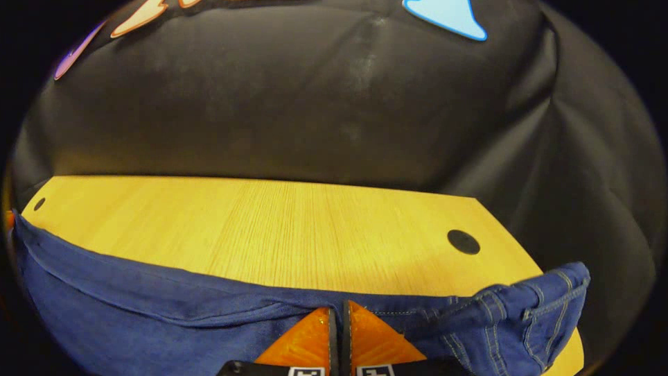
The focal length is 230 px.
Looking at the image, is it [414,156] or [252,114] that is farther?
[414,156]

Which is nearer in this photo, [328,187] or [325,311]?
[325,311]

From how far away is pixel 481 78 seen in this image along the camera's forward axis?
1.035 feet

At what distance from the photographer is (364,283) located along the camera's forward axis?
0.19 m

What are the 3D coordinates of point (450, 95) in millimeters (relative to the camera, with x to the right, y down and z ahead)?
(204, -194, 331)

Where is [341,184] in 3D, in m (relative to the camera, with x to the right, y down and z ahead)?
(0.014, -0.008, 0.391)

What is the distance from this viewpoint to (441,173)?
417 mm

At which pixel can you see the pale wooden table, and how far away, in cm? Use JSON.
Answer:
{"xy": [283, 225], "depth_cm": 25.7}

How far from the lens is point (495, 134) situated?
0.39 m

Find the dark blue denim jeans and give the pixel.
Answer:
[124, 315]

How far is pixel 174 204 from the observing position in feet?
0.85

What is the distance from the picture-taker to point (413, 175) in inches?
16.00

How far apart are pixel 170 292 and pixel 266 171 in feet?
0.85

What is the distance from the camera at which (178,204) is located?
0.26 m

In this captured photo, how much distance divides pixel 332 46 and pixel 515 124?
455 mm

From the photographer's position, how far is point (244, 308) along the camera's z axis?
13.4 cm

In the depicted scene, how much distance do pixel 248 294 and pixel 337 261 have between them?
0.10 meters

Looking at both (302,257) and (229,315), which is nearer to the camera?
(229,315)

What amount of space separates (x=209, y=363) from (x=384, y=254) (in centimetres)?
20.8
